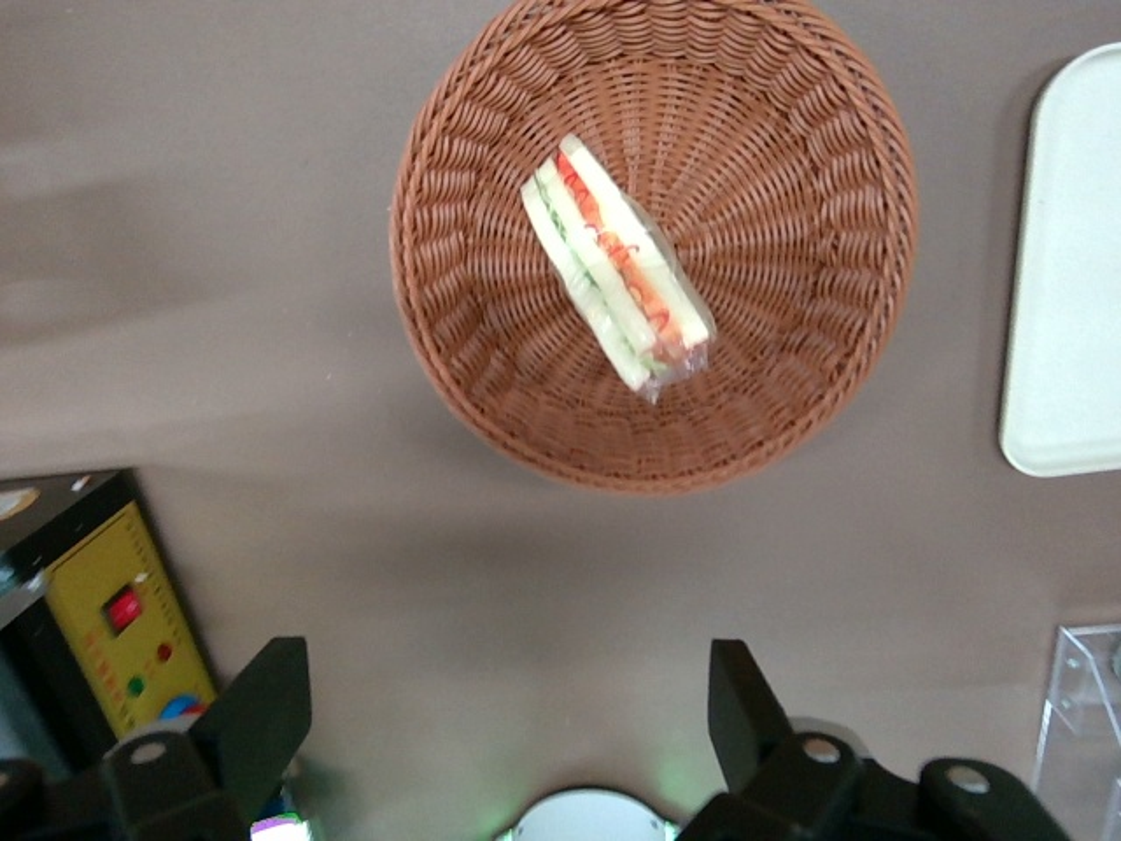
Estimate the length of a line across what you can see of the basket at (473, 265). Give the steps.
Physical size ≈ 29.0 cm
Opposite edges: (391, 246), (913, 246)
Size in the image = 913 - 391 = 522 px
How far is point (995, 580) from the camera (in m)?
0.520
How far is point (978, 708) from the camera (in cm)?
57.0
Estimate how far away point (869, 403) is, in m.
0.467
